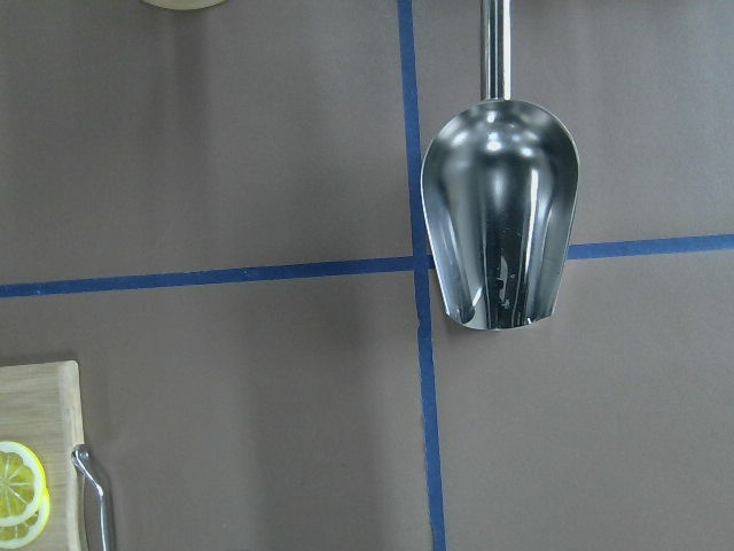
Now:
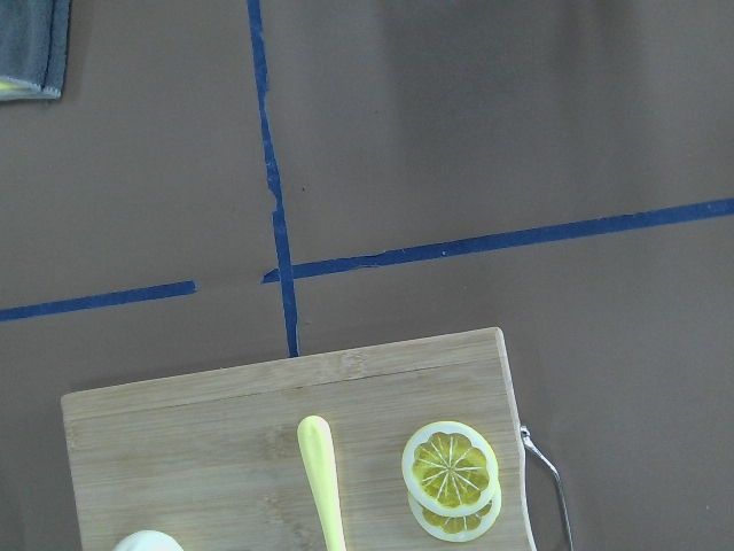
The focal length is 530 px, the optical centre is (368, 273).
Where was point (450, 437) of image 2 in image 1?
[7, 456]
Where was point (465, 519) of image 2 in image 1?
[16, 528]
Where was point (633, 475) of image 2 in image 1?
[170, 495]
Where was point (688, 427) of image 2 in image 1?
[215, 456]
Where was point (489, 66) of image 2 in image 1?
[89, 132]
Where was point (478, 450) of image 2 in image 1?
[28, 468]
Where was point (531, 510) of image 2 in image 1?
[86, 522]
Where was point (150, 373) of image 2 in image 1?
out of view
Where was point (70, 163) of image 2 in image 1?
out of view
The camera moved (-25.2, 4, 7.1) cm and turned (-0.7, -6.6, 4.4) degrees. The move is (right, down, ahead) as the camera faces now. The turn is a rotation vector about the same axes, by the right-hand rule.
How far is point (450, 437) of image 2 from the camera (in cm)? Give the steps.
Same point in image 1: (7, 456)
Lens distortion: small
With the camera's turn undone = (7, 456) rotated by (0.7, 6.6, -4.4) degrees = (105, 460)
Parallax in x = 105 − 450 = -345 px
Pixels from centre = 105 − 368 = -263 px
Depth = (focal length × move right − pixels from centre × move ahead) / parallax = (530 × (-25.2) − (-263) × 7.1) / (-345) = (-13356 − (-1867.3)) / (-345) = -11488.7 / (-345) = 33.3 cm
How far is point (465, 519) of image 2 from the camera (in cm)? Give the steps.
Same point in image 1: (16, 528)
Lens distortion: small
With the camera's turn undone = (16, 528) rotated by (0.7, 6.6, -4.4) degrees = (118, 526)
Parallax in x = 118 − 465 = -347 px
Pixels from centre = 118 − 368 = -250 px
Depth = (focal length × move right − pixels from centre × move ahead) / parallax = (530 × (-25.2) − (-250) × 7.1) / (-347) = (-13356 − (-1775)) / (-347) = -11581 / (-347) = 33.4 cm
